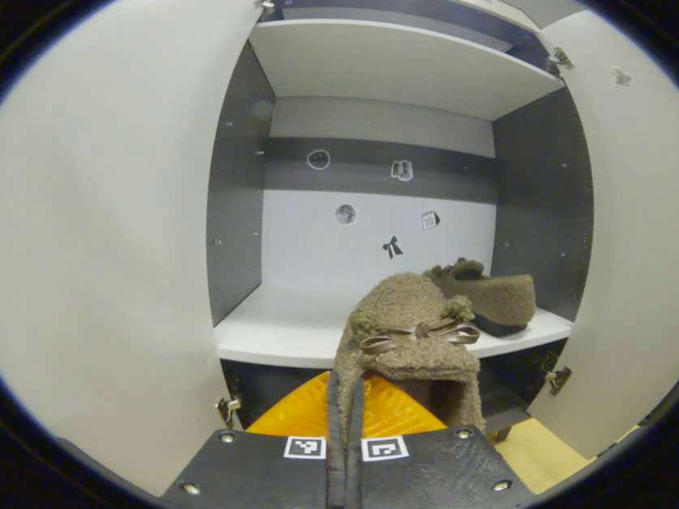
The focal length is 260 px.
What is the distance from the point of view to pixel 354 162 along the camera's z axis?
391 millimetres

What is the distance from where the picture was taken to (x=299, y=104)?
1.168 ft

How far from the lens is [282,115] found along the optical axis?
14.16 inches

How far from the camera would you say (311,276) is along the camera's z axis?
1.401 ft

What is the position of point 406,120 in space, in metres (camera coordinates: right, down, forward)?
(0.117, -0.260, 0.379)

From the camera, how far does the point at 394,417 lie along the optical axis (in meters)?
0.083

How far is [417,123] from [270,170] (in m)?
0.268

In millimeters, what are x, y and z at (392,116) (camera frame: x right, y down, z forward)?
(90, -265, 375)

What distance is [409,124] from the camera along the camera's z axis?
0.382 metres

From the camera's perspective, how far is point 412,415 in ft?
0.271

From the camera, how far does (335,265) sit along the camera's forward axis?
43.0 centimetres

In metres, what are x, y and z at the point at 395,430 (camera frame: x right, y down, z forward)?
(0.021, 0.075, 0.074)

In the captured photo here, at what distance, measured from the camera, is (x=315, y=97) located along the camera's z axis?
35.5 cm

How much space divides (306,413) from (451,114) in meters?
0.519
